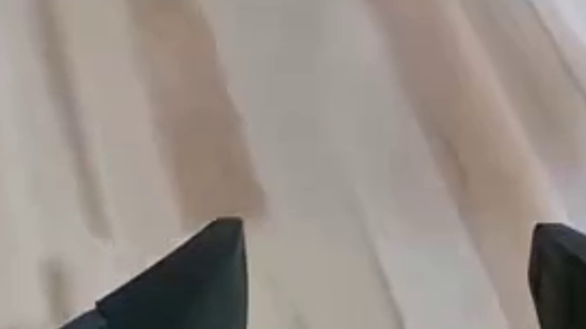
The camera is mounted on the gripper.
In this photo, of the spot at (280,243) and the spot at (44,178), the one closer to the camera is the spot at (280,243).
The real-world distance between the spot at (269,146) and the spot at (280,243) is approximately fifty-two millimetres.
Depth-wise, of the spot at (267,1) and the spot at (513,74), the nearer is the spot at (513,74).
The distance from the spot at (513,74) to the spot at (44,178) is two hundred seventy-one millimetres.
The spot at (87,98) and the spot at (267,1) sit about one hundred twenty-three millimetres from each other.
